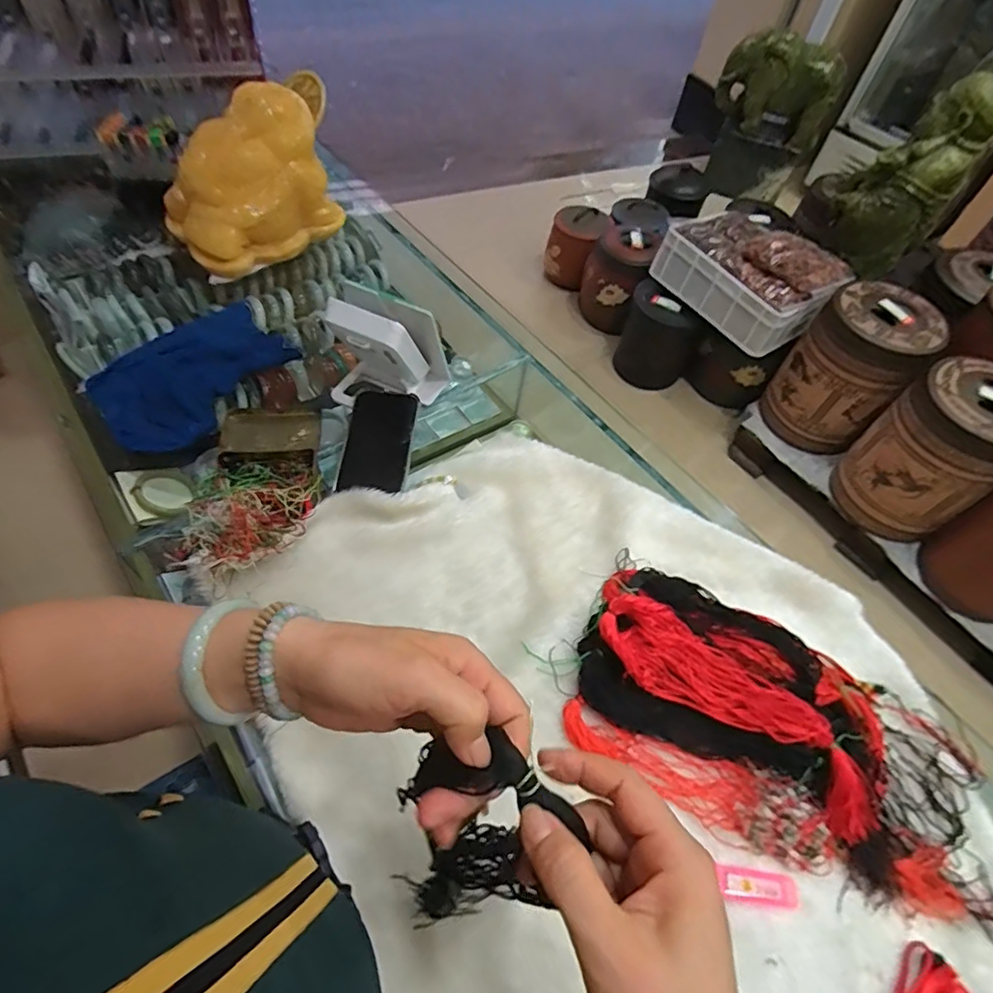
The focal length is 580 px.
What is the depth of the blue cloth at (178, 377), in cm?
74.3
